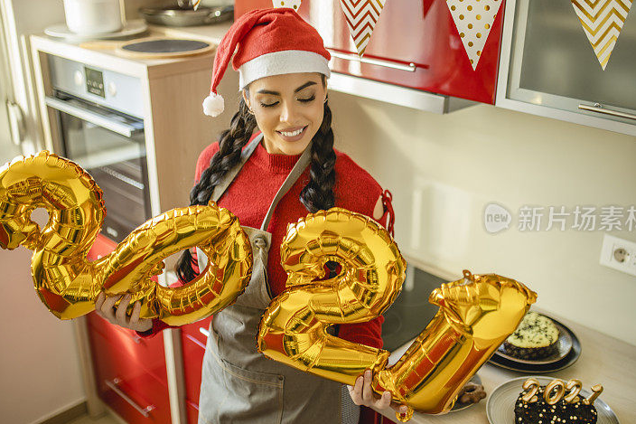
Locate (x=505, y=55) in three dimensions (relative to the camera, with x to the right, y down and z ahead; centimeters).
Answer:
(35, -29, 119)

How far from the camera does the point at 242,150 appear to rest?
4.61 ft

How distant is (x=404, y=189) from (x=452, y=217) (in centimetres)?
17

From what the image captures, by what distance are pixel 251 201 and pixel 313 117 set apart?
0.82 feet

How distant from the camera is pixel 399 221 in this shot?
6.48ft

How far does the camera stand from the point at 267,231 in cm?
127

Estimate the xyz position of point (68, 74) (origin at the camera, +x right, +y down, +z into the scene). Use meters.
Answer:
(-0.76, -0.42, 1.95)

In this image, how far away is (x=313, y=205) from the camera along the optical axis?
1.24 meters

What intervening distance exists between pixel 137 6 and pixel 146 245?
141 cm

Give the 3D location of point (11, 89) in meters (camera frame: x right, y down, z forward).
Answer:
(-1.03, -0.41, 2.17)

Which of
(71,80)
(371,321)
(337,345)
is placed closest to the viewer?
(337,345)

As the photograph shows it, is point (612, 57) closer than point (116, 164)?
Yes

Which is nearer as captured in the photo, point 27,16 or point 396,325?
point 396,325

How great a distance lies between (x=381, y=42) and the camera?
4.49ft

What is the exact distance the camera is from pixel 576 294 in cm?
165

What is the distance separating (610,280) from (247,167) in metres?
0.93

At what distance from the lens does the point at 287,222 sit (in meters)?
1.27

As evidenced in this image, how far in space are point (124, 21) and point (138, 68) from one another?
0.56 metres

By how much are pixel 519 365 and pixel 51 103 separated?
1571mm

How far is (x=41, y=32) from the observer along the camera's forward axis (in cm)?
205

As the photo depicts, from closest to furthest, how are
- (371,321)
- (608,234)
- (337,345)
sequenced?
1. (337,345)
2. (371,321)
3. (608,234)

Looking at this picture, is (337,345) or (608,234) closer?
(337,345)

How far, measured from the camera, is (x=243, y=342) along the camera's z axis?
136cm
